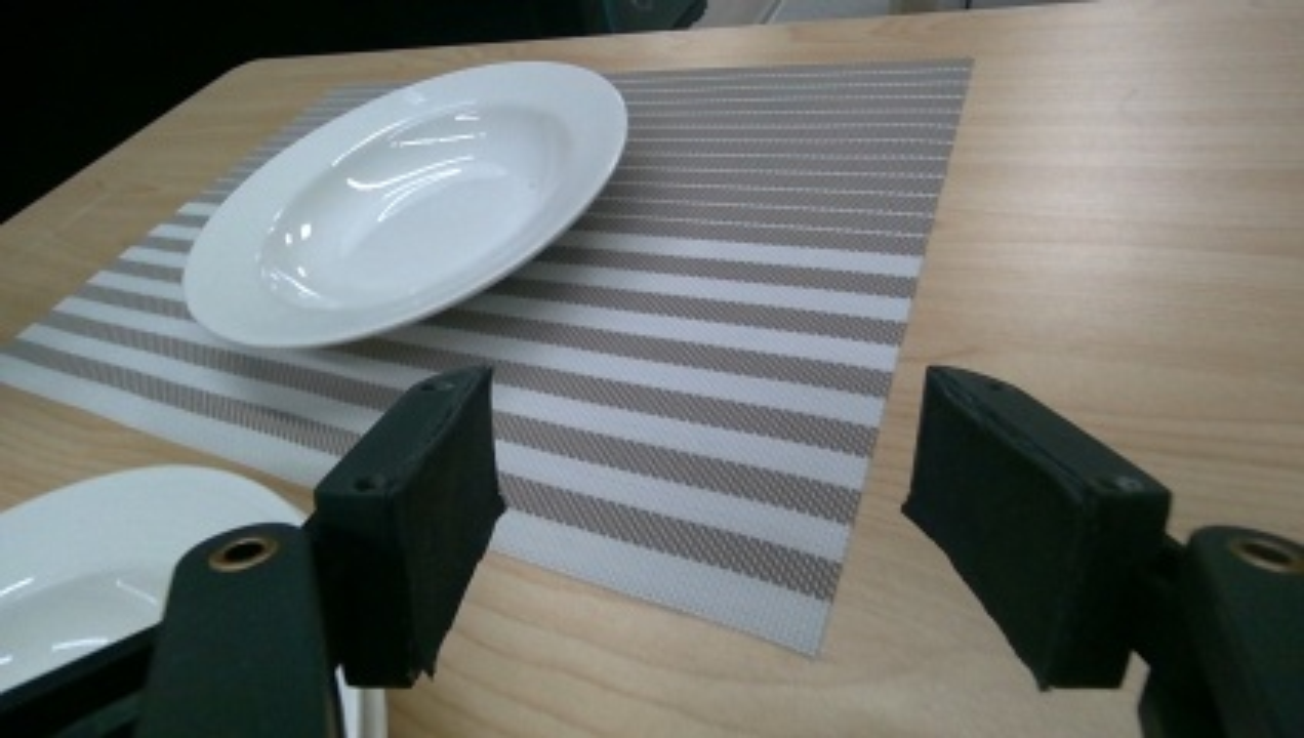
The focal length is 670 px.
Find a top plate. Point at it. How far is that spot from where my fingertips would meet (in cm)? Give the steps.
Where the fingertips would meet: at (703, 407), depth: about 11.2 cm
Top plate: at (422, 192), depth: about 35.5 cm
Ahead = object depth - fingertip depth = 35.5 - 11.2 = 24.3 cm
Right of the fingertips: about -13.0 cm
Down from the fingertips: about -10.0 cm
Distance = sqrt(ahead^2 + right^2 + down^2) = sqrt(24.3^2 + (-13.0)^2 + (-10.0)^2) = 29.3 cm
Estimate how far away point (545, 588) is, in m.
0.19
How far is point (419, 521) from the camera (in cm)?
7.3
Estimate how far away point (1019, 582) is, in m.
0.08
